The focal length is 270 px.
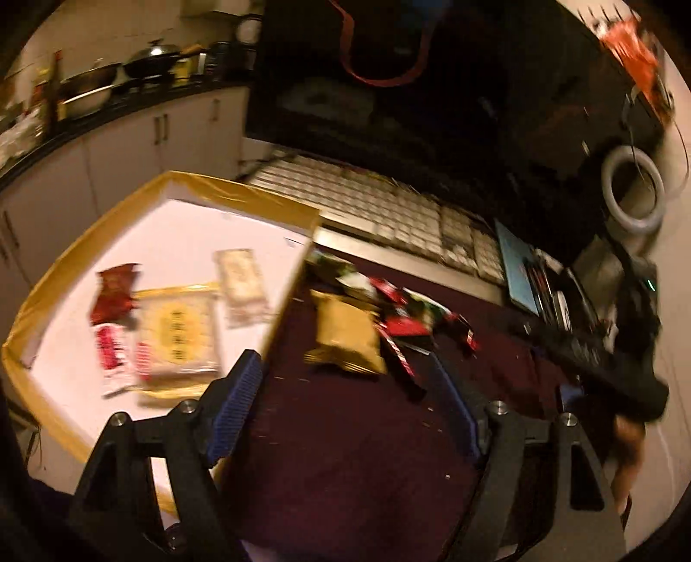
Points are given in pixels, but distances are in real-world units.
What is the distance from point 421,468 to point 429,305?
15.1 cm

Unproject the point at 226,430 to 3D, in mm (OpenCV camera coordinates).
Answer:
(-38, 47, 71)

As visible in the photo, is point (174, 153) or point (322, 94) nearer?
point (322, 94)

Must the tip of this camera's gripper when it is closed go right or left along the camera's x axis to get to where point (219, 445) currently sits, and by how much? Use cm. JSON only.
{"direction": "left", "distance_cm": 3.7}

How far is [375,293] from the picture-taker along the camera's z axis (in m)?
0.251

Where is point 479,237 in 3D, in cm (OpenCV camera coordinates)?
(22.5, -8.0, 39.5)

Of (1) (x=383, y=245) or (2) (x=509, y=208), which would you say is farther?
(2) (x=509, y=208)

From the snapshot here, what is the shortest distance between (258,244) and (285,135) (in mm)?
221

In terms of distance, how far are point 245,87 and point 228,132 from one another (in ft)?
0.989

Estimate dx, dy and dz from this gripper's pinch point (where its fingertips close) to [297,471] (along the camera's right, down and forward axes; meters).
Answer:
(-0.031, 0.093, 0.017)

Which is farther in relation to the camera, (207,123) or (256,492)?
(207,123)

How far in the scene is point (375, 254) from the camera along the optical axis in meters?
0.333

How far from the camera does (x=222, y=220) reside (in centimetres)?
29.6

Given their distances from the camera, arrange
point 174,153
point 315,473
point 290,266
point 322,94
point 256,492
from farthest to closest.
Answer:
point 174,153, point 322,94, point 290,266, point 315,473, point 256,492

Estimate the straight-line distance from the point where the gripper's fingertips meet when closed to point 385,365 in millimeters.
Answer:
112

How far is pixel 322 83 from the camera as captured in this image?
0.306 meters

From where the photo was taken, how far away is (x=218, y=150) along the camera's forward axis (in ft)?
4.115

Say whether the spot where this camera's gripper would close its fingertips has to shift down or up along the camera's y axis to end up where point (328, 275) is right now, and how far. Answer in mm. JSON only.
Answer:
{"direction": "up", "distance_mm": 45}

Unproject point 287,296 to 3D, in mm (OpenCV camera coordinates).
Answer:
(-44, 9, 211)

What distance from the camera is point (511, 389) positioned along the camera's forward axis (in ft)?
0.796

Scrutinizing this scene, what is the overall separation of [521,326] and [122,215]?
0.408 m

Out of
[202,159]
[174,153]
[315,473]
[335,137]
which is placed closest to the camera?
[315,473]

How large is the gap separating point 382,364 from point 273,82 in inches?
16.20

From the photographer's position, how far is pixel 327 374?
0.209 m

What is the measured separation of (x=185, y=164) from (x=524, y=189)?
134.2 centimetres

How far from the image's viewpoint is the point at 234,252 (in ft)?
0.821

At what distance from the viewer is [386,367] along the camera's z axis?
22.8 cm
